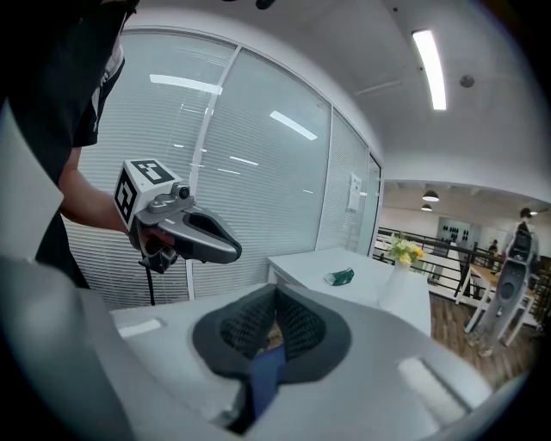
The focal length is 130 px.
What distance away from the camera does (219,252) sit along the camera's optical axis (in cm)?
13.5

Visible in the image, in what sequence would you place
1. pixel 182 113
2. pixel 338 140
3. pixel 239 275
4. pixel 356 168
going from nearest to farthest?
pixel 182 113, pixel 239 275, pixel 338 140, pixel 356 168

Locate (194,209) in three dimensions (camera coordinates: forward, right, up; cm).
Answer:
(18.3, -12.9, 1.5)

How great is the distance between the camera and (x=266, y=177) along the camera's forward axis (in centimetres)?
89.6

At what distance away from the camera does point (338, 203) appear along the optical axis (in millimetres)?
1437

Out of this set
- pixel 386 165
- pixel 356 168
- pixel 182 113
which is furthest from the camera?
pixel 386 165

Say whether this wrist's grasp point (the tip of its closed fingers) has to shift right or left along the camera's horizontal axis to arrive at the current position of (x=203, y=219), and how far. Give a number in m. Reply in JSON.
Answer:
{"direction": "left", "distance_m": 0.106}

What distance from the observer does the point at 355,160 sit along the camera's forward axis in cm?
158.5

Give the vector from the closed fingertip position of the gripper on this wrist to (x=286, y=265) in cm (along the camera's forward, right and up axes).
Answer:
(75.0, 7.2, -26.2)

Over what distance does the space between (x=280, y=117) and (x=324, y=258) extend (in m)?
1.227

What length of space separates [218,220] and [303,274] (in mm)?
709

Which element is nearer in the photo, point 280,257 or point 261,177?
point 261,177

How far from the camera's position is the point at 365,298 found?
523 mm

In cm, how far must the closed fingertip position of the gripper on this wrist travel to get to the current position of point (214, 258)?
7.0

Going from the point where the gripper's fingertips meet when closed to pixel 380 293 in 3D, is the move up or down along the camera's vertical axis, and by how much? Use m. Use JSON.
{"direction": "down", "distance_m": 0.362}

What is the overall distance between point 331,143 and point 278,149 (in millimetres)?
704

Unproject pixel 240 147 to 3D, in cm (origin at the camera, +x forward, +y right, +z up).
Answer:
(76.5, -23.4, 46.5)

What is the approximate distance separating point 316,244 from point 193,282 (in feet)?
3.698

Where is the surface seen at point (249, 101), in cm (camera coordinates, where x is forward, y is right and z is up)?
(72.4, -19.5, 83.9)

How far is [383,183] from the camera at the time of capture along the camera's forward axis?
242.6cm

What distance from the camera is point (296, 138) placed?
984mm

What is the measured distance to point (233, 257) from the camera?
0.469 feet

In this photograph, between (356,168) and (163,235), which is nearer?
(163,235)

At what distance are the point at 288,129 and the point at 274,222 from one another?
76.6 cm

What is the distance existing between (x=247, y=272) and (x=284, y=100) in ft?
4.690

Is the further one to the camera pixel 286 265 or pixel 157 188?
pixel 286 265

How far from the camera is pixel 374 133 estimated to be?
1958 millimetres
